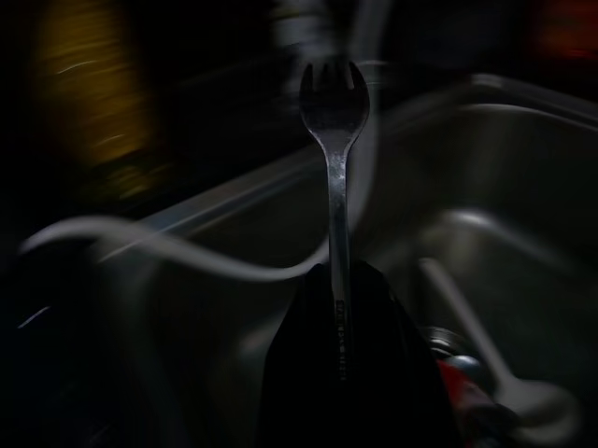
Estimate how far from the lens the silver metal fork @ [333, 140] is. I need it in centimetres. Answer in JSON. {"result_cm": 11.7}
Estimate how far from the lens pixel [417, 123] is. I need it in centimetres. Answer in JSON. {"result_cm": 46.5}
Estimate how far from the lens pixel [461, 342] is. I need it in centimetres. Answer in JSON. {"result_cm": 45.9}
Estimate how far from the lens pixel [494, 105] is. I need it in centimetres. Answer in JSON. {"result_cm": 48.8}
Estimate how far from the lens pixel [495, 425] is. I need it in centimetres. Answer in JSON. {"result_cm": 34.6}
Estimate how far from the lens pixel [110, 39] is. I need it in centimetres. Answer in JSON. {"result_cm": 29.4}
